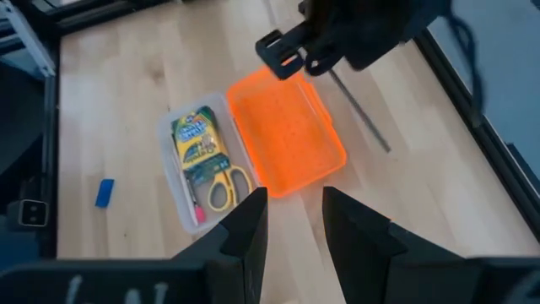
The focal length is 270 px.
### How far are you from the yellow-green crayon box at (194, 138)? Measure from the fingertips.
My estimate: 14.5 in.

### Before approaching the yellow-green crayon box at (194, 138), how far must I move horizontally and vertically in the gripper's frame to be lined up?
Go 5.2 in to the left and 3.2 in down.

